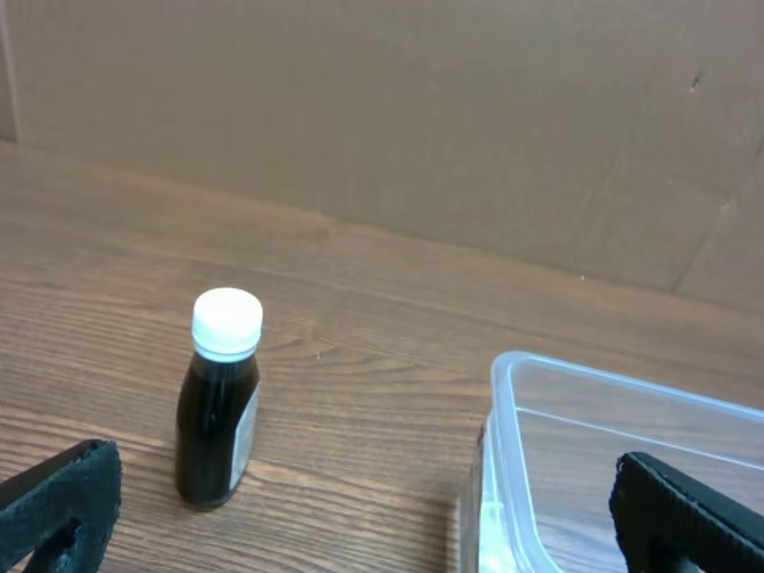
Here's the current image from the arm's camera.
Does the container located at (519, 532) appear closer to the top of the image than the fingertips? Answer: No
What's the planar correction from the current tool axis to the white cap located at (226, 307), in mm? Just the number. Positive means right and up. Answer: -59, -34
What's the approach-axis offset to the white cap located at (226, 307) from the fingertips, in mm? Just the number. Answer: 126
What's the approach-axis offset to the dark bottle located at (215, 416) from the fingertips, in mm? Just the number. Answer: 111
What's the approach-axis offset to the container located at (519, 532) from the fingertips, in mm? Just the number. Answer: 54
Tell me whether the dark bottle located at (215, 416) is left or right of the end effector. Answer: left
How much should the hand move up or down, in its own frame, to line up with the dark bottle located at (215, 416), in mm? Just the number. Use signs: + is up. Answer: -81
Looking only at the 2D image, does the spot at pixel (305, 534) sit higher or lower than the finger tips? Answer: Lower
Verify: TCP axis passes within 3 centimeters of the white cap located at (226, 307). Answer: No
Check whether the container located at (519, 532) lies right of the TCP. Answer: Yes
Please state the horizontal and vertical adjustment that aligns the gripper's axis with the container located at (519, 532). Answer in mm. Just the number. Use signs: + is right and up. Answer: 55, -84
